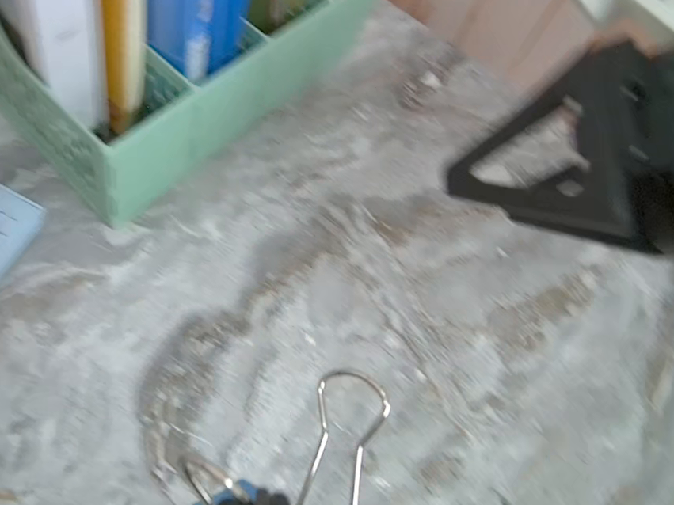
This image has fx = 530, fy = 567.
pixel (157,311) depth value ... 371 mm
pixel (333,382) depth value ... 394 mm
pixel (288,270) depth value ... 421 mm
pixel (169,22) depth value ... 343 mm
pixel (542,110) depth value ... 240 mm
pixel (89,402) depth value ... 331 mm
